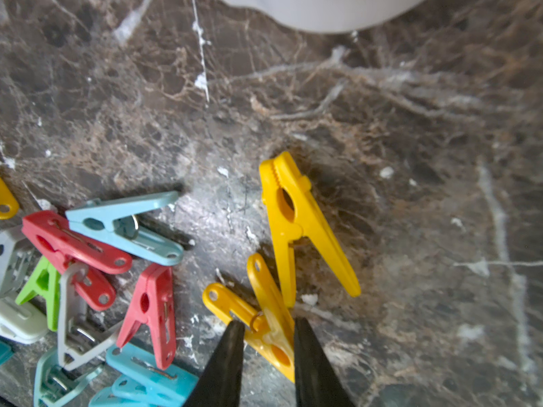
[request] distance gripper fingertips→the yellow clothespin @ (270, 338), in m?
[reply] 0.003 m.
